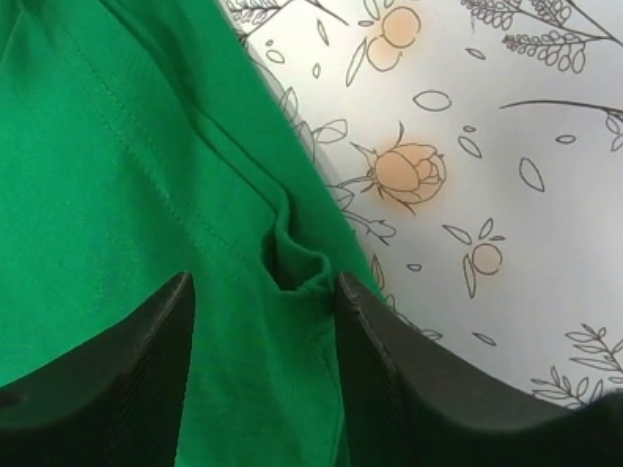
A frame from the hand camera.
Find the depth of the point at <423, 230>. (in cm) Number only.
16.5
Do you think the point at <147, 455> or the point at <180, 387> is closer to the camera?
point at <147, 455>
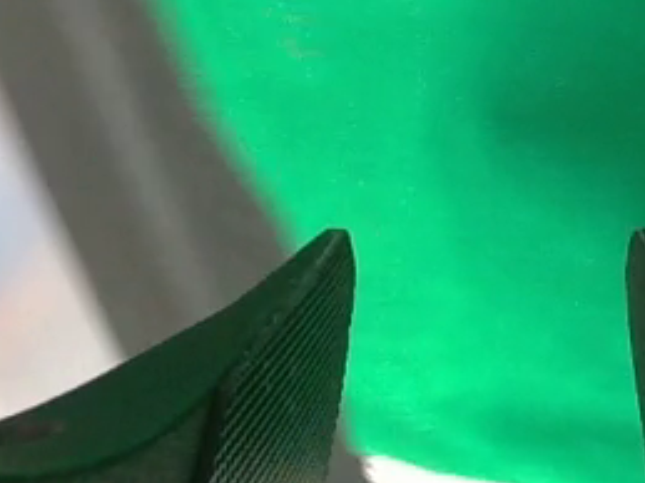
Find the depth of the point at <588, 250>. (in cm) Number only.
17.1
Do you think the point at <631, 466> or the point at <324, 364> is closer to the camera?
point at <324, 364>
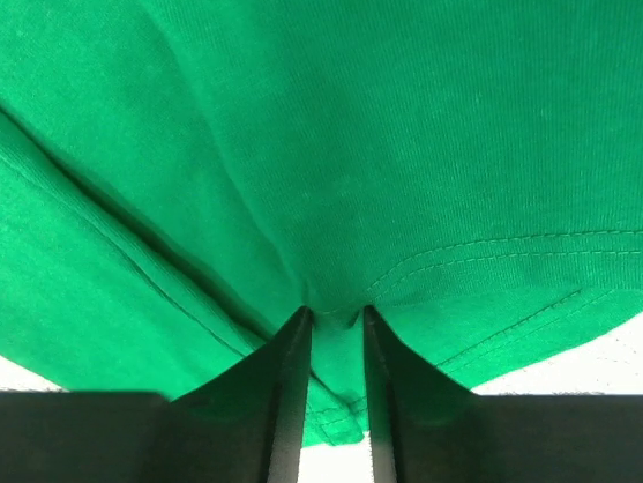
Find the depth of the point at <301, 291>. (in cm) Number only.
14.5
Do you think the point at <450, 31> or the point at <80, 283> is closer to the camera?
point at <450, 31>
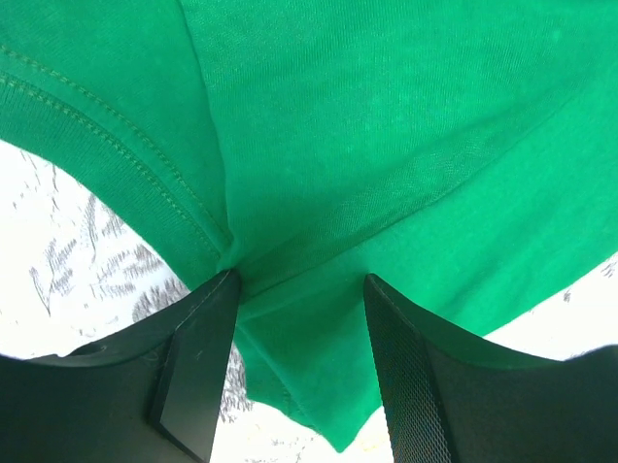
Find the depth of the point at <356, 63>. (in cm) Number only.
11.8
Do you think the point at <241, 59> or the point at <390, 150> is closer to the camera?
point at <241, 59>
